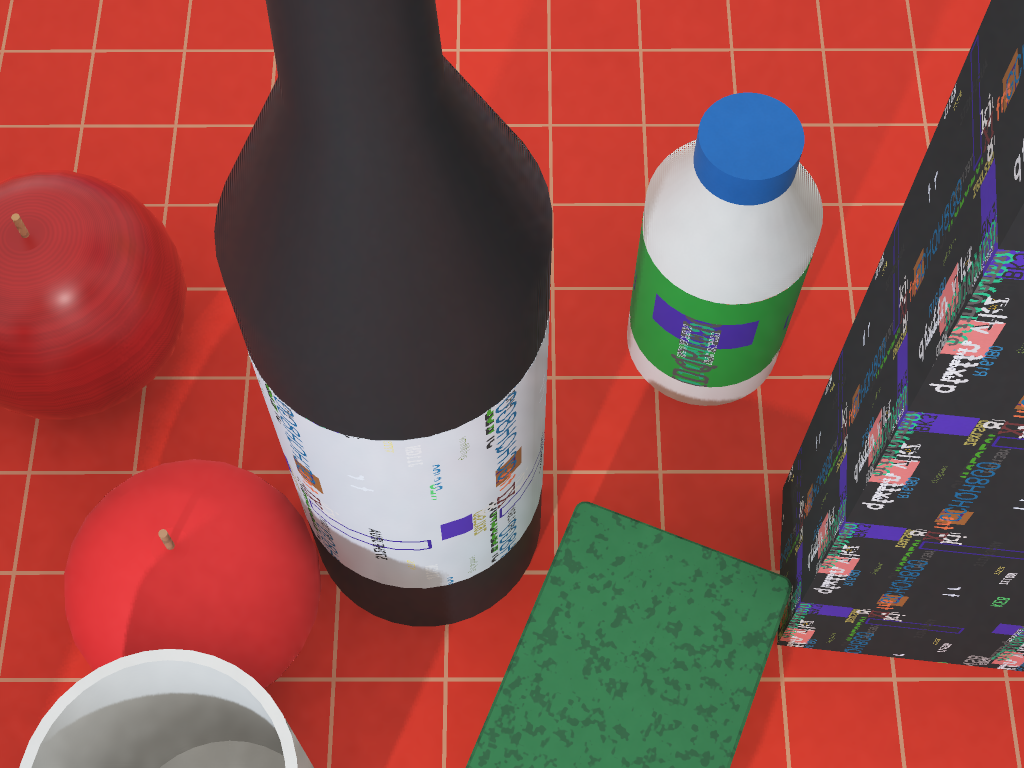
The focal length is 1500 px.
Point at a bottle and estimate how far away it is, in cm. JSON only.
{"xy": [723, 253], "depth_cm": 44.0}
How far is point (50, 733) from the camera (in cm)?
37.8
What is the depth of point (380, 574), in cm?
44.4
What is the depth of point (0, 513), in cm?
50.5
